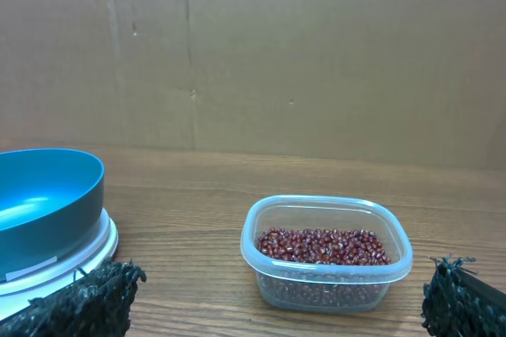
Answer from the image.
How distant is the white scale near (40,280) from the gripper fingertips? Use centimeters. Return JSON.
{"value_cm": 28.2}

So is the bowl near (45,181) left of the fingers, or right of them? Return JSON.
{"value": "left"}

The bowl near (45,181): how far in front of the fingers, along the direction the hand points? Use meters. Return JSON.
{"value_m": 0.241}

